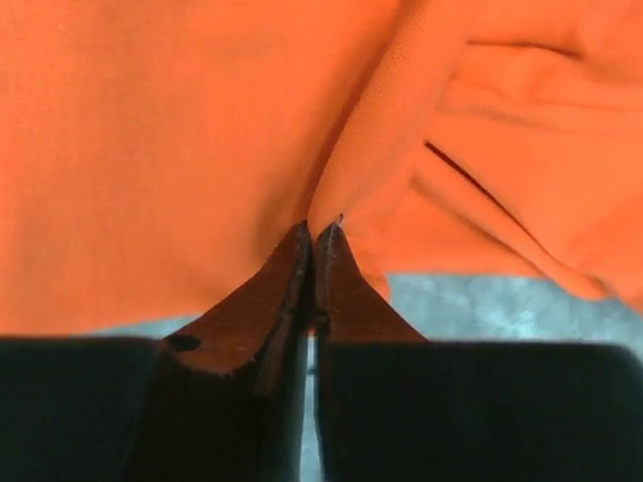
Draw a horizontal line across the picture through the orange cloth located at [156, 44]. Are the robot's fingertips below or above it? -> below
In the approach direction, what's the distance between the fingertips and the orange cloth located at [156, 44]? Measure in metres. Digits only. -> 0.031
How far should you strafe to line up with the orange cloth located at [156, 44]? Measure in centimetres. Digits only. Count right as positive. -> -3.9
